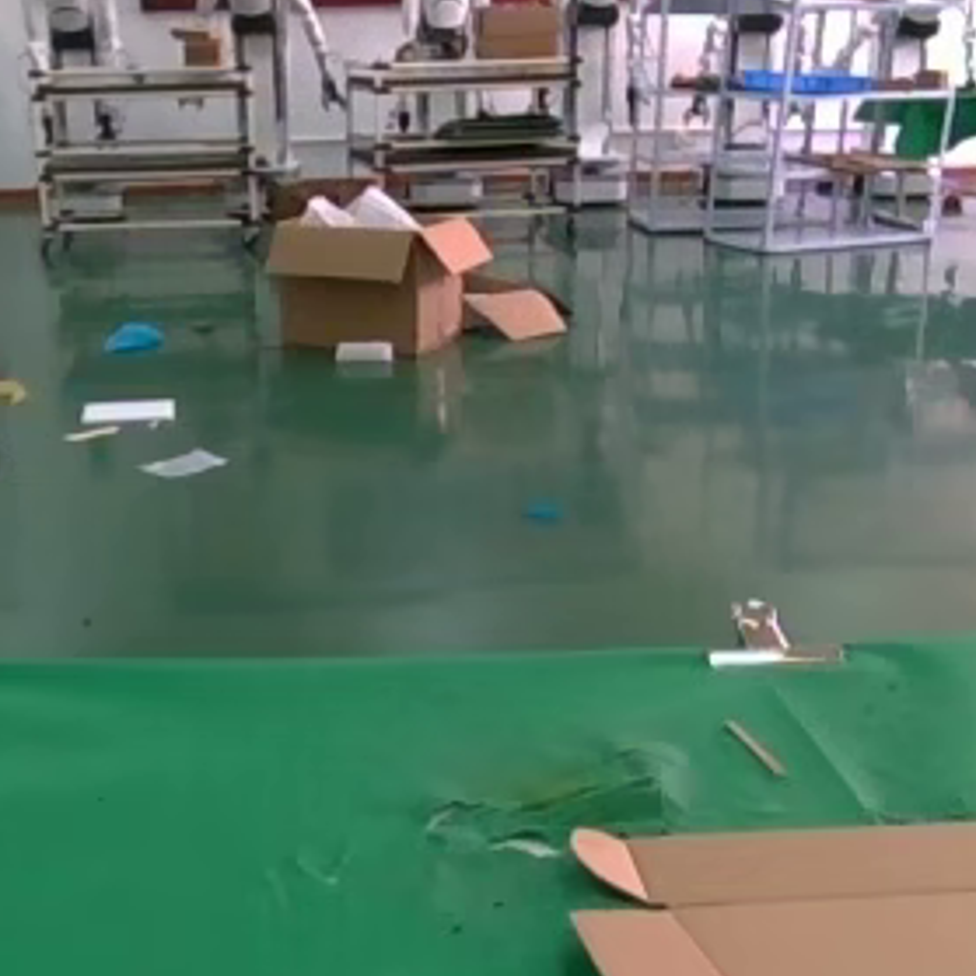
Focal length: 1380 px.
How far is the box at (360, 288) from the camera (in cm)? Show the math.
Real span ≈ 57.4 cm
Edge pixels: (278, 288), (460, 288)
Span in the image = 460 - 278 = 182 px
Distance = focal length * real span / span in the image = 1380 * 57.4 / 182 = 435.2 cm
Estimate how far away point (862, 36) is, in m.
5.51
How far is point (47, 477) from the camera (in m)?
3.35
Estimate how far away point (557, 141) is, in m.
5.47
